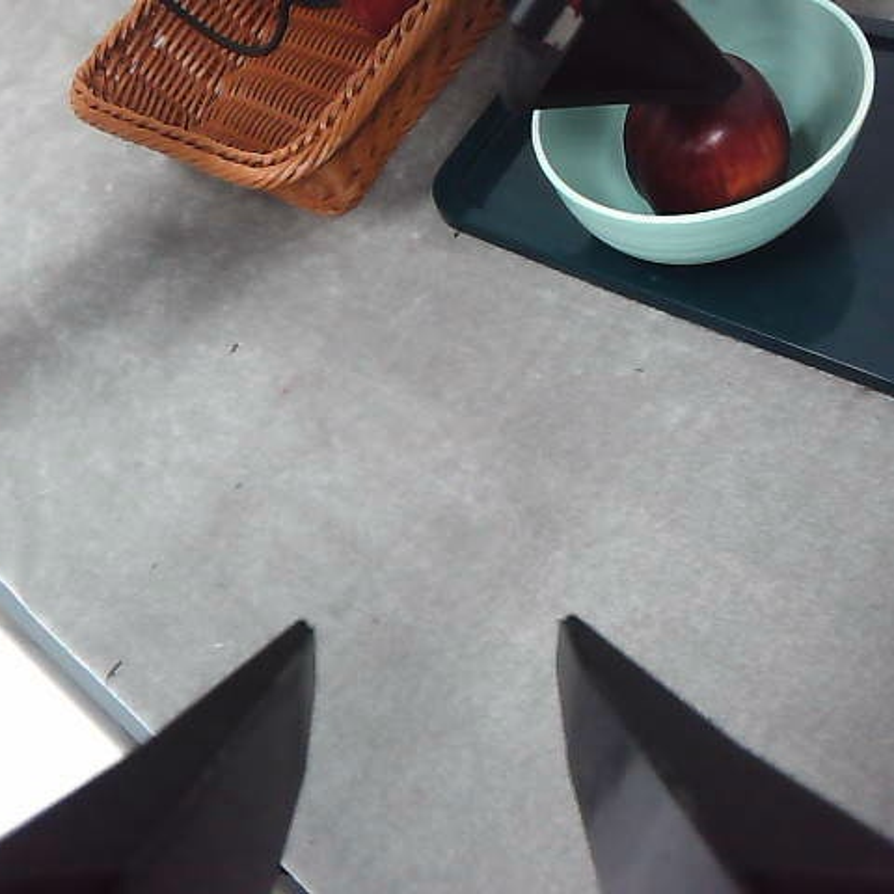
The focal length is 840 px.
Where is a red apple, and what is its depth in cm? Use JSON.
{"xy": [708, 157], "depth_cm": 30.0}
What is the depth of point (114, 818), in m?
0.07
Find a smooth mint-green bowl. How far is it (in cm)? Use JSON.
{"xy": [803, 45], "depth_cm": 31.5}
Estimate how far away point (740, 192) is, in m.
0.31
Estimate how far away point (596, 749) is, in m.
0.10
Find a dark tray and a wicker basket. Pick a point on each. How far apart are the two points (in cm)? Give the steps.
Dark tray: pixel (887, 289), depth ~ 31.1 cm
Wicker basket: pixel (298, 149), depth ~ 36.9 cm
Offset across the image ~ 23.7 cm
Depth offset = 36.9 - 31.1 = 5.8 cm
Straight-line distance = sqrt(offset across the image**2 + depth offset**2) = sqrt(23.7**2 + 5.8**2) = 24.4 cm
